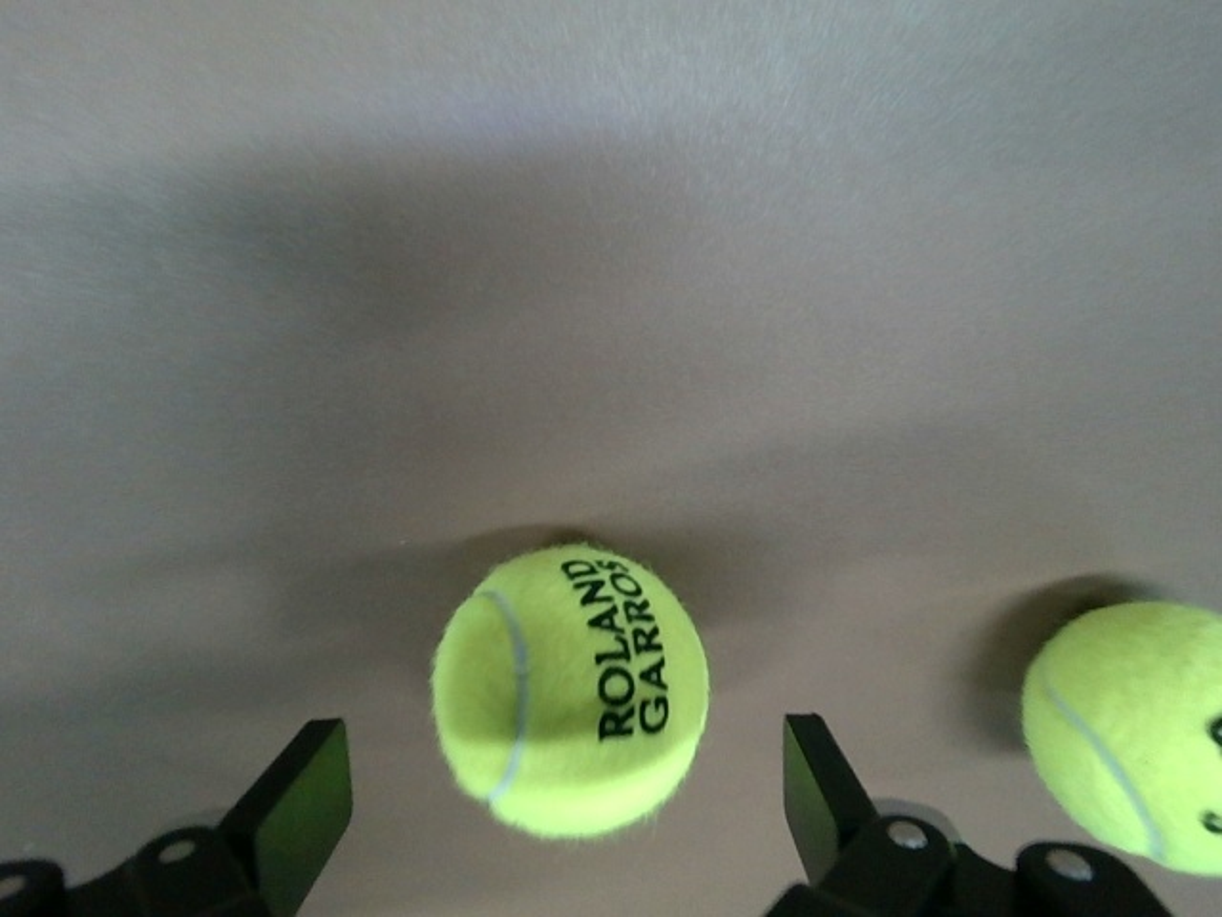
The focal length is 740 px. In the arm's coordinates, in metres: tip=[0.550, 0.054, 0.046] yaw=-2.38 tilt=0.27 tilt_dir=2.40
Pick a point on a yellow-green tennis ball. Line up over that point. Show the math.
Yellow-green tennis ball: pixel (569, 669)
Spot straight below the gripper: (566, 730)
Offset right in the picture ≈ 0.002 m
Offset up in the picture ≈ 0.020 m
Picture right, in the arm's axes = (cos(yaw), sin(yaw)) = (cos(-2.38), sin(-2.38)) = (-0.724, -0.690)
Picture up, in the arm's axes = (-sin(yaw), cos(yaw)) = (0.690, -0.724)
Move = offset right × picture right + offset up × picture up = 0.002 × (-0.724, -0.690) + 0.020 × (0.690, -0.724) = (0.012, -0.016) m
Target = tip + move = (0.550, 0.054) + (0.012, -0.016) = (0.562, 0.038) m
Length of the move = √(0.012² + (-0.016)²) = 0.02000 m
Already lined up (within 0.02 m)? 0.02000 ≥ 0.02, so no
